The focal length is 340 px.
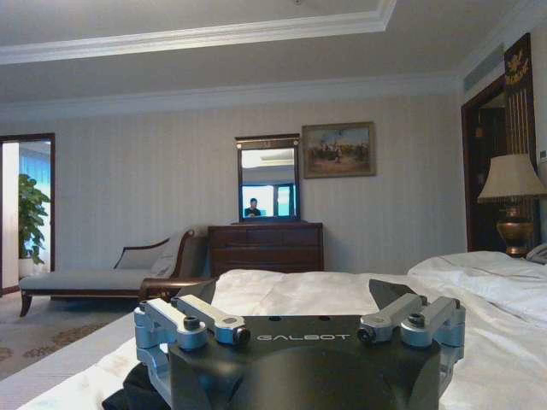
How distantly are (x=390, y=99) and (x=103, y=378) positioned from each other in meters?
3.807

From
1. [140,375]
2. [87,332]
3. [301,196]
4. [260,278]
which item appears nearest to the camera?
[140,375]

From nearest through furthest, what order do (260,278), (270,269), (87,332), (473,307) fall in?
(473,307) < (260,278) < (87,332) < (270,269)

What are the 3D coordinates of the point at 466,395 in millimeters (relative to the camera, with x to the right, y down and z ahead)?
(313, 304, 544)

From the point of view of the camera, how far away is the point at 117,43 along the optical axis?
2.991 meters

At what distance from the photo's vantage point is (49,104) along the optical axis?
162.70 inches

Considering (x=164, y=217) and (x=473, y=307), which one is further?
(x=164, y=217)

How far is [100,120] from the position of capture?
13.323 ft

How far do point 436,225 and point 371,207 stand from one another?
71.3cm

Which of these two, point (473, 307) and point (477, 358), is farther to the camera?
point (473, 307)

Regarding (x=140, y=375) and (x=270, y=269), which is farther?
(x=270, y=269)

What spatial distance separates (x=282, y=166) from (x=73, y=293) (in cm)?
251.7

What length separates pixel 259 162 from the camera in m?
3.809

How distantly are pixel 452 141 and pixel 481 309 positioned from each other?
10.165ft

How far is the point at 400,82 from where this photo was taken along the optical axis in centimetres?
370.4

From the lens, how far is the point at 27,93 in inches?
151.12

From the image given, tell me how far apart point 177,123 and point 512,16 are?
10.918 ft

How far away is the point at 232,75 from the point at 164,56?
722mm

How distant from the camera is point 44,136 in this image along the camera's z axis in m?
4.105

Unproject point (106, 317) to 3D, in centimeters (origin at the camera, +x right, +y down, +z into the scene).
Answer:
(-161.1, 104.2, 321.2)

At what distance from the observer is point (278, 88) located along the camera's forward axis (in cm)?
384.2

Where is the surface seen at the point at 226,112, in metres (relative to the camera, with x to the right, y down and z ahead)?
(-0.549, -1.122, 3.901)

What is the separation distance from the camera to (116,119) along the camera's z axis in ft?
13.258
